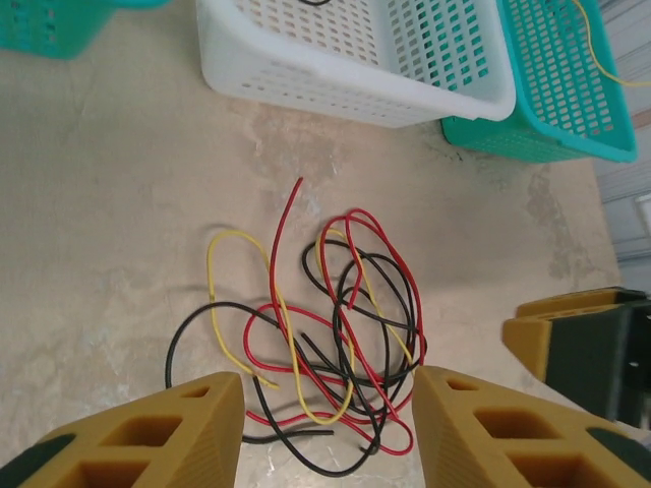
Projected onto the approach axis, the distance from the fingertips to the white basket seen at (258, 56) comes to 147 millimetres.
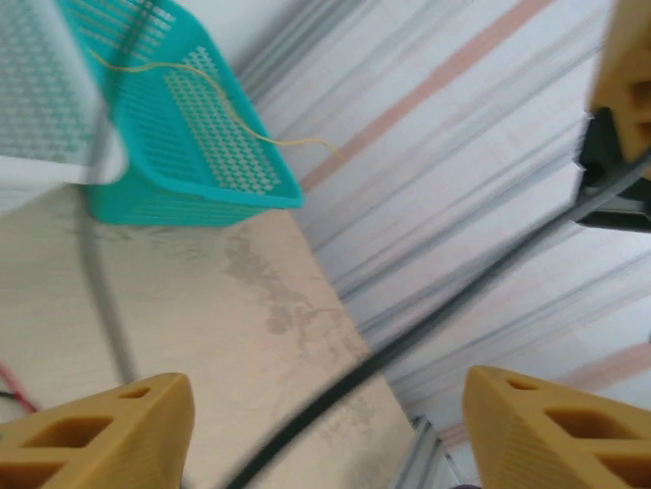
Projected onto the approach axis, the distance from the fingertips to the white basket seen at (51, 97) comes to 250 millimetres.
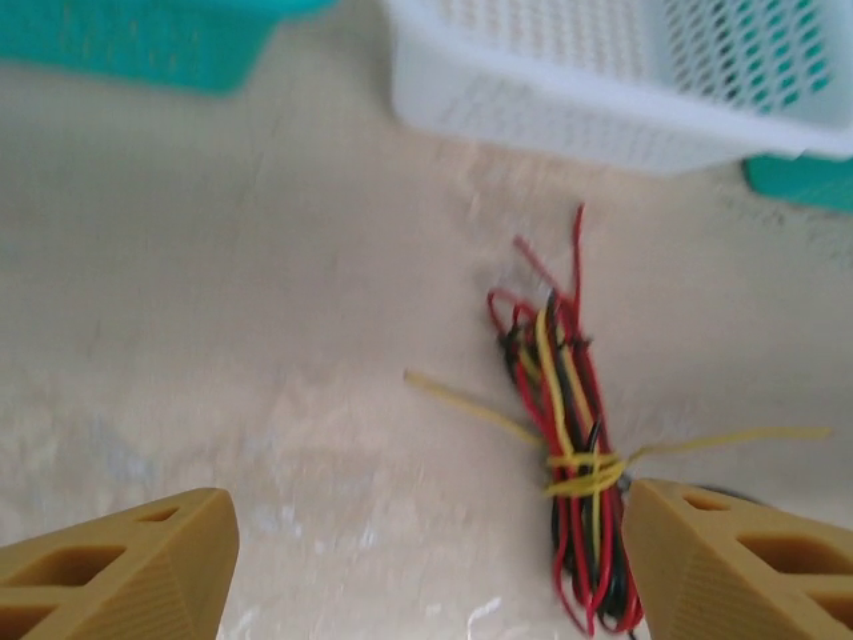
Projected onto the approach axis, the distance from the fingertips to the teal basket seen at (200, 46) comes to 148 millimetres.
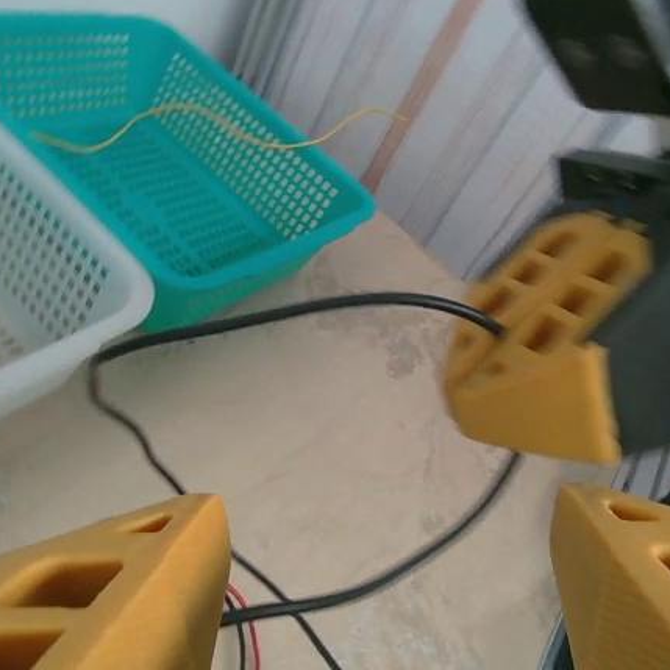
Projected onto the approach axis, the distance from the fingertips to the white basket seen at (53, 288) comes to 316 millimetres.
